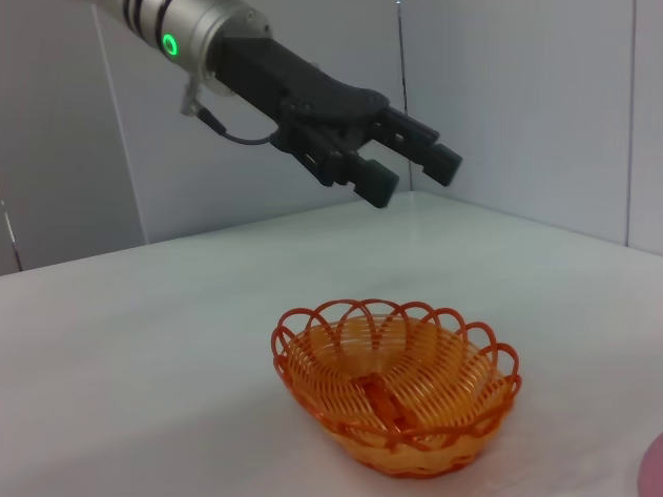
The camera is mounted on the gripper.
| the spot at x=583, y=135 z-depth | 63.1cm |
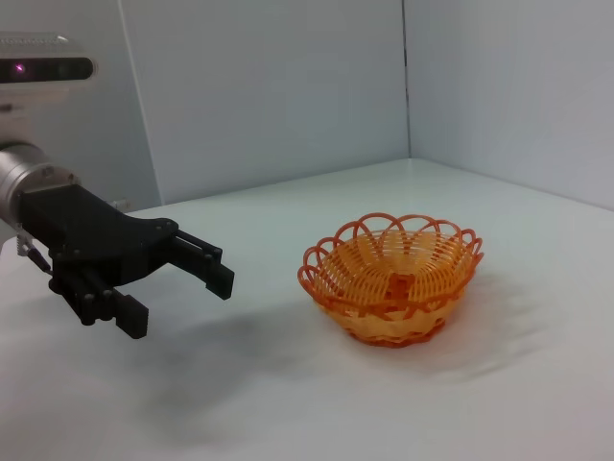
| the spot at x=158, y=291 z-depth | 52.0cm |
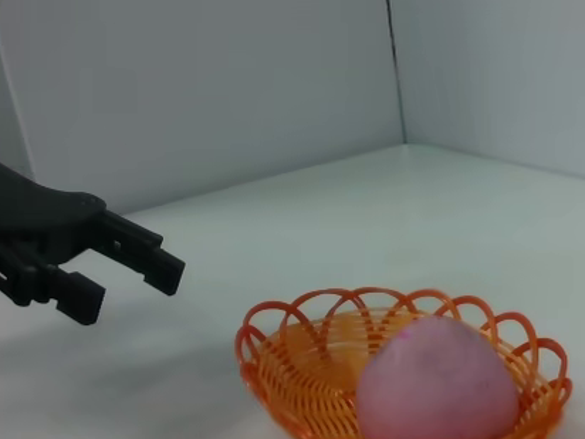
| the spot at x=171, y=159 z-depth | 86.3cm |
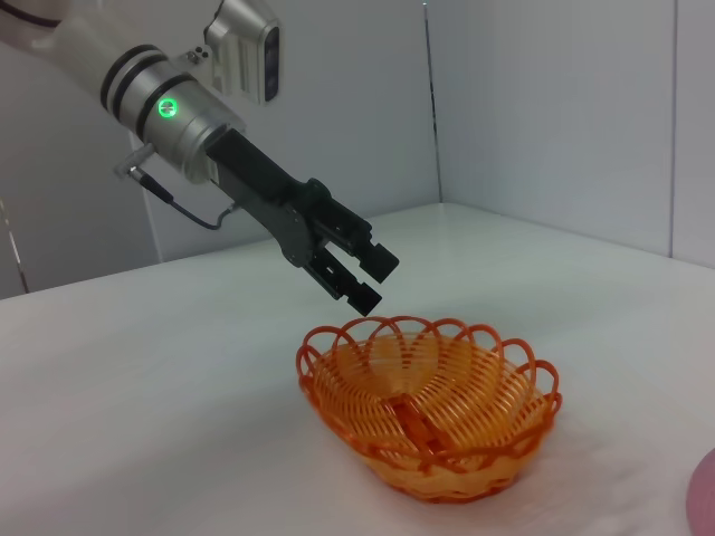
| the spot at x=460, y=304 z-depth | 57.0cm |
